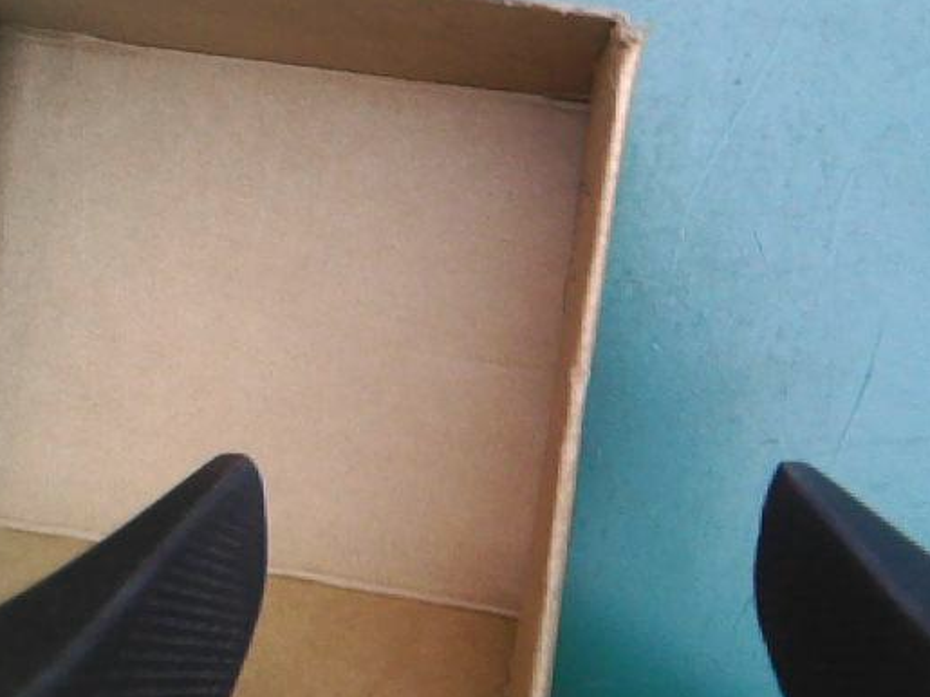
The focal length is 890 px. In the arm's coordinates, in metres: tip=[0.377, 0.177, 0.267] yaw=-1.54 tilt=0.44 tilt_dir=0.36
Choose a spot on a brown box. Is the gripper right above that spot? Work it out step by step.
Brown box: pixel (280, 215)
Spot straight below the gripper: (582, 413)
Gap right in the picture ≈ -0.104 m
Gap up in the picture ≈ 0.065 m
Picture right, in the arm's axes = (cos(yaw), sin(yaw)) = (cos(-1.54), sin(-1.54)) = (0.031, -1.000)
Picture up, in the arm's axes = (-sin(yaw), cos(yaw)) = (1.000, 0.031)
Move = gap right × picture right + gap up × picture up = -0.104 × (0.031, -1.000) + 0.065 × (1.000, 0.031) = (0.062, 0.106) m
Target = tip + move = (0.377, 0.177) + (0.062, 0.106) = (0.439, 0.283) m
Distance to move = √(0.062² + 0.106²) = 0.123 m
Lined up (within 0.02 m)? 0.123 ≥ 0.02, so no
